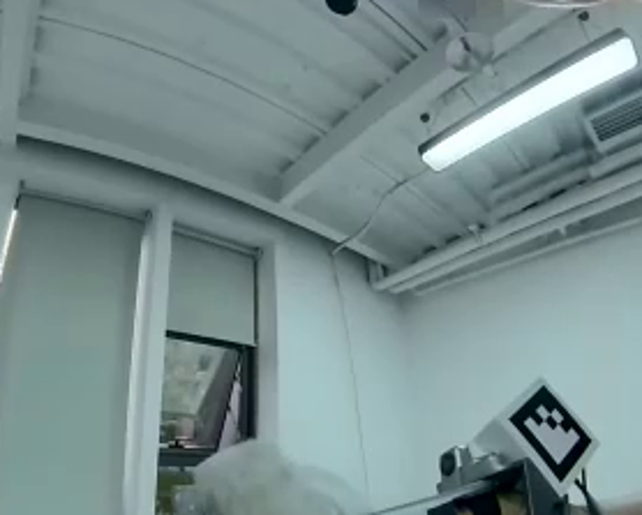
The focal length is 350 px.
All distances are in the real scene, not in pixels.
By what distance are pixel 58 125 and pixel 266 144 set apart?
3.864 ft

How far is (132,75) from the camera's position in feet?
5.269

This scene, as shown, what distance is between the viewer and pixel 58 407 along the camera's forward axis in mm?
1214

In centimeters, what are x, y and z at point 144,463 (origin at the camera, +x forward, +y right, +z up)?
(124.2, -76.1, -91.7)

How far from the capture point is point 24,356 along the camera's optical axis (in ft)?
3.933

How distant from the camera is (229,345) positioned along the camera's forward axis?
2.171 m

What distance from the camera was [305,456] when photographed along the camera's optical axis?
1948mm

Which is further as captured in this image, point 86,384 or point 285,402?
point 285,402

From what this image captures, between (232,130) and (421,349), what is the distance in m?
2.361

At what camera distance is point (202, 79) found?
68.98 inches

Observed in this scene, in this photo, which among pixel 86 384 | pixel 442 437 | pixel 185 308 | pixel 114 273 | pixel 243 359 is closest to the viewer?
pixel 86 384

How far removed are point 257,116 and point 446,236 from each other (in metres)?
2.034

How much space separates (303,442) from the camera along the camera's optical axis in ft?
6.493

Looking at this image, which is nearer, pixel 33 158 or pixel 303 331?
pixel 33 158

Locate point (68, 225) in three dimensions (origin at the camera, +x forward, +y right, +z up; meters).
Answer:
(1.671, -1.364, 0.276)

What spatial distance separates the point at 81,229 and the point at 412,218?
7.987ft

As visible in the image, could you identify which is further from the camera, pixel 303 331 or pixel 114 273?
pixel 303 331

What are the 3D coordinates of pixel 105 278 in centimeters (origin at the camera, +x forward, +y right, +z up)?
(169.4, -115.8, -5.4)

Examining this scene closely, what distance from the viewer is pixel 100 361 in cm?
147.2

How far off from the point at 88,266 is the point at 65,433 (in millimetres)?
934

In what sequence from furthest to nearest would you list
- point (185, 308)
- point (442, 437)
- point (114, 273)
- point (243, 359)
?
point (442, 437), point (243, 359), point (185, 308), point (114, 273)

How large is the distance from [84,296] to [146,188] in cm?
74.7

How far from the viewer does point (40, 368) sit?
1.233 meters
